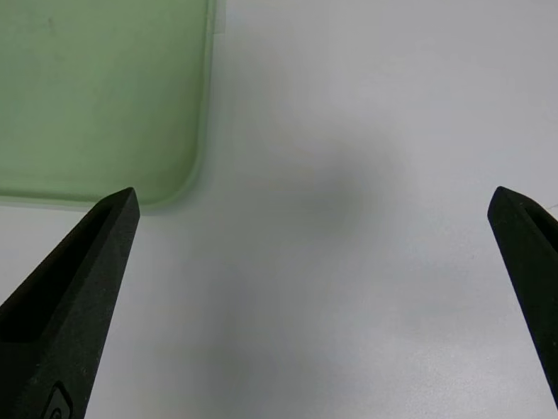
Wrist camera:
Distance between the white table @ (382, 106) and point (408, 305) please
Close to 11.1 centimetres.
distance camera point (136, 128)
It's 27.6 centimetres away.
please estimate depth for the white table @ (382, 106)
Its depth is about 26.1 centimetres.
I'd like the distance from the camera to point (386, 29).
26.4 centimetres or so.
Distance from point (538, 162) to point (256, 390)?
About 19.9 centimetres, straight-line.
If I drew a straight line from point (534, 50) to point (136, 128), how long would it be?
~22.9 centimetres
So how far away from us is point (538, 162) in this picture?
Approximately 24.9 centimetres.
